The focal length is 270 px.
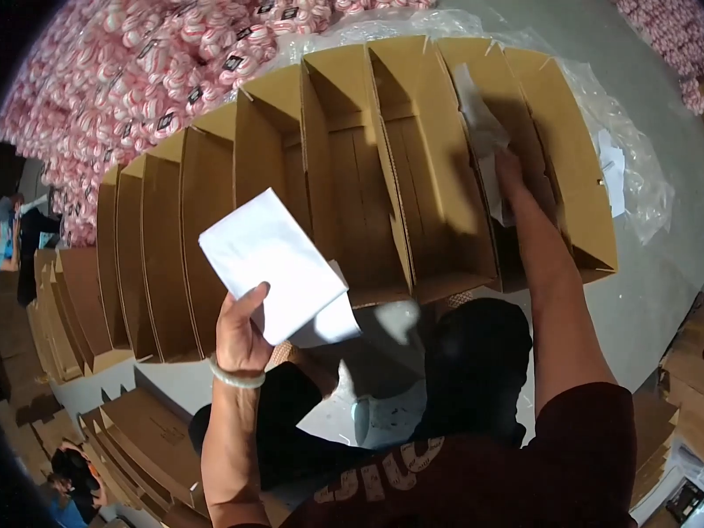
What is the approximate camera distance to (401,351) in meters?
0.696

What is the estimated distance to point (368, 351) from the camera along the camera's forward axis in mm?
731

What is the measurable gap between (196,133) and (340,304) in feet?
1.840

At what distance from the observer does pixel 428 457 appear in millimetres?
209

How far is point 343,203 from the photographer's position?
72.1cm

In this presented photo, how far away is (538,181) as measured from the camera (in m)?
0.396

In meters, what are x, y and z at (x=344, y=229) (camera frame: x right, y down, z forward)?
(-0.022, -0.091, 0.721)

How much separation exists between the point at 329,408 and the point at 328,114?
34.09 inches

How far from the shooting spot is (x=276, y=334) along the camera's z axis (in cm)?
30.6

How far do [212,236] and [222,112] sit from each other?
0.471 m

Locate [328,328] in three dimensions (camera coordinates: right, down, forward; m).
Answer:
(-0.040, 0.108, 0.441)

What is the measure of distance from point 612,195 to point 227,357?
1042 mm

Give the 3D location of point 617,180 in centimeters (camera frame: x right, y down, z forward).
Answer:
(86.3, -29.1, 52.6)

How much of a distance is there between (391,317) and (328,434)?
452 mm

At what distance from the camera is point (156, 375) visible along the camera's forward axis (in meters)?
0.731

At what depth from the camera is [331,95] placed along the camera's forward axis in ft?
2.136

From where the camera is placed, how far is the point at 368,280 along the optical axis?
0.712 m
